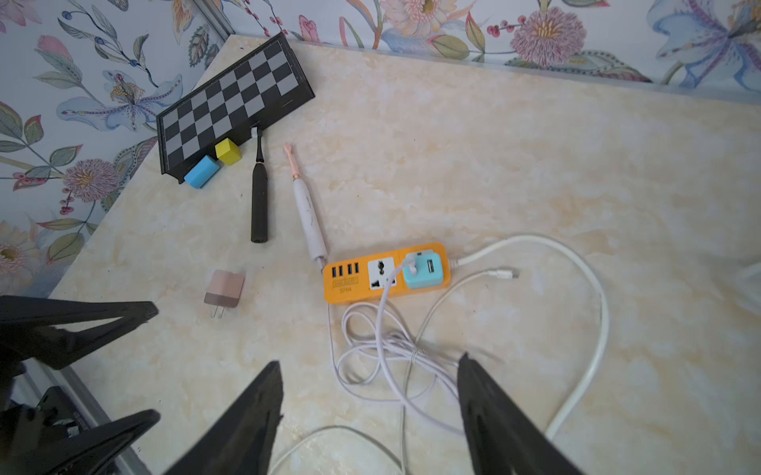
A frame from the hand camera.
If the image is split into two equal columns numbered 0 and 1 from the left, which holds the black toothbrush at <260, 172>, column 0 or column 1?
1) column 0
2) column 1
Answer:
1
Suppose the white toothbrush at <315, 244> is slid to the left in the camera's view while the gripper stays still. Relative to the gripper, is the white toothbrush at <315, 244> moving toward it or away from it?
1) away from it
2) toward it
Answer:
1
